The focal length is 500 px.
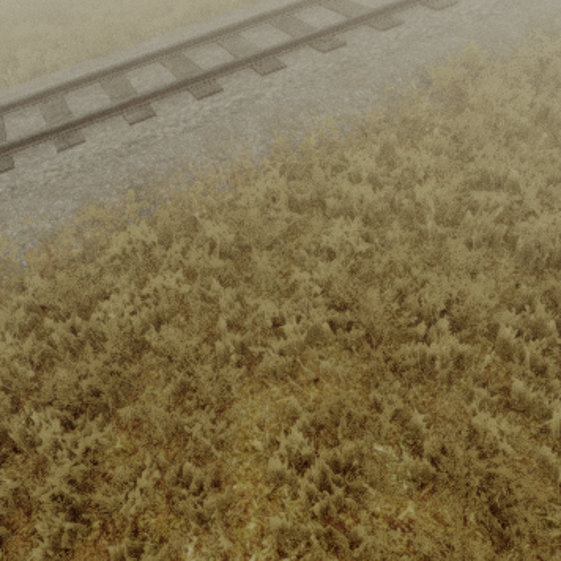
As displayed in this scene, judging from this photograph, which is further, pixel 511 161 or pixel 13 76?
pixel 13 76

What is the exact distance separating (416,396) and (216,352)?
6.45 ft

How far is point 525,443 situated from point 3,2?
17.3 metres

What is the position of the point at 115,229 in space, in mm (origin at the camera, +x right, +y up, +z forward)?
(-2312, 723, 6708)

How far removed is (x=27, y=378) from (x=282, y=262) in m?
3.20

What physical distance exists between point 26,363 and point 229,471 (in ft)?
7.81

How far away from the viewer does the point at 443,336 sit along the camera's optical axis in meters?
5.07

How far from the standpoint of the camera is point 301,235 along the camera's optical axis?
627 centimetres

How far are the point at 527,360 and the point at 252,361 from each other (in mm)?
2561

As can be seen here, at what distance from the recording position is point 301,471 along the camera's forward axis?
4.77 m

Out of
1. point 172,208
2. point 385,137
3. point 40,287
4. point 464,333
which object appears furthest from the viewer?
point 385,137

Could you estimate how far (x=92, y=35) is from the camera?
33.8 feet

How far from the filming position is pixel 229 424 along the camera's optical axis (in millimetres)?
5080

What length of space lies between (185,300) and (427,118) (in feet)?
15.4

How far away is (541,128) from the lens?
7.71 m

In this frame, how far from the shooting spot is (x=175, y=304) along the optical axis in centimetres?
611

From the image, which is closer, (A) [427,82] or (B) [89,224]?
(B) [89,224]

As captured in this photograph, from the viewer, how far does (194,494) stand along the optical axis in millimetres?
4541

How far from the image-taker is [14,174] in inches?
279

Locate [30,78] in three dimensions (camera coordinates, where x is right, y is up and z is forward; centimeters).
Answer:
(-594, 482, 1081)

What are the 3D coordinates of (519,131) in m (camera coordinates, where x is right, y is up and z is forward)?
(3.38, 2.21, 7.78)

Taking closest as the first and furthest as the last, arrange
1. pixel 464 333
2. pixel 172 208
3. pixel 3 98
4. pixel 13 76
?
pixel 464 333
pixel 172 208
pixel 3 98
pixel 13 76

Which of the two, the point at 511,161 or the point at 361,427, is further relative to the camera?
the point at 511,161
